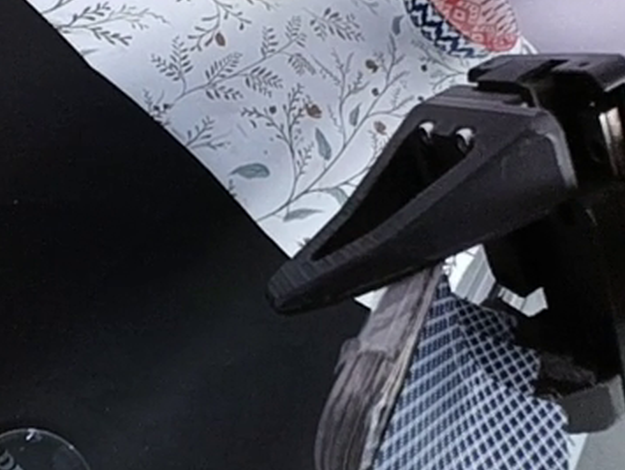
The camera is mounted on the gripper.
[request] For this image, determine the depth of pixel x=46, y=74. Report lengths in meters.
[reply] Approximately 0.309 meters.
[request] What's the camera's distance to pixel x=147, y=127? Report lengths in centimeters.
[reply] It's 33.0 centimeters away.
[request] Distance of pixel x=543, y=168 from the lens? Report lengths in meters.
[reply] Roughly 0.125 meters from the viewpoint.
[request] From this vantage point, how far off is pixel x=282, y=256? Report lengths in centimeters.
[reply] 34.8 centimeters or so.
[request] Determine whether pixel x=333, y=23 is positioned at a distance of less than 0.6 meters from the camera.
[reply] yes
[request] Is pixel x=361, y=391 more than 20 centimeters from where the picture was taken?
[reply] no
